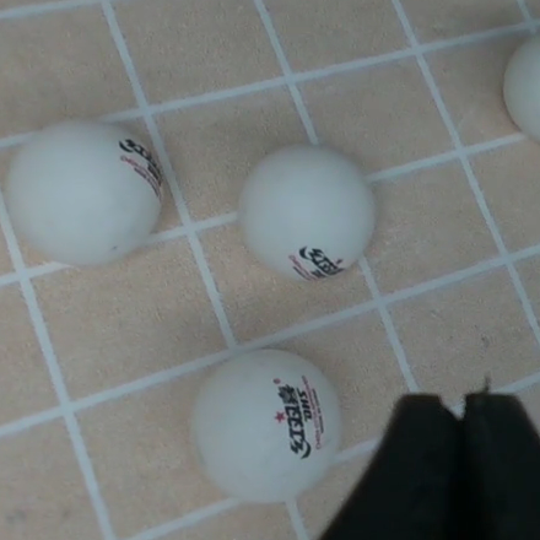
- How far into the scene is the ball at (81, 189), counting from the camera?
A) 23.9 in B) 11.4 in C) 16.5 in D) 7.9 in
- B)
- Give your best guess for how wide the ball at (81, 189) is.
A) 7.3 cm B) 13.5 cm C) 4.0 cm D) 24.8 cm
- C)
